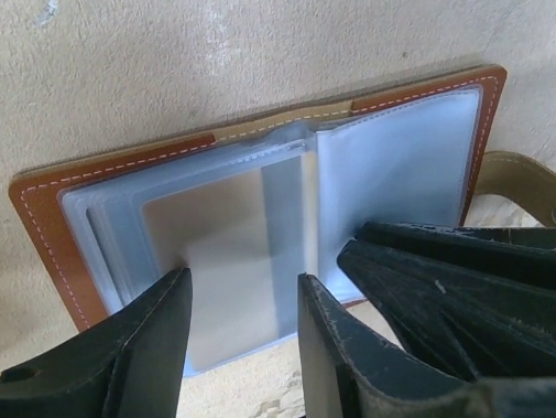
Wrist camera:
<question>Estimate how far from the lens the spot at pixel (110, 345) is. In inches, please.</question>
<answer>3.4 inches</answer>
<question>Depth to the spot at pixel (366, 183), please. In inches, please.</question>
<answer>6.6 inches</answer>
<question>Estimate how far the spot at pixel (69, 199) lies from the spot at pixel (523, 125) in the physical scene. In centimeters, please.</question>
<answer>16.9 centimeters</answer>
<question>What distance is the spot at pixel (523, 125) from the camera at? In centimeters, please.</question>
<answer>18.9 centimeters</answer>
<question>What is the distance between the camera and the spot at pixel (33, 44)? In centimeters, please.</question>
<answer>10.8 centimeters</answer>
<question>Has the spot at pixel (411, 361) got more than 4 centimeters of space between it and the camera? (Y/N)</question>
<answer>Y</answer>
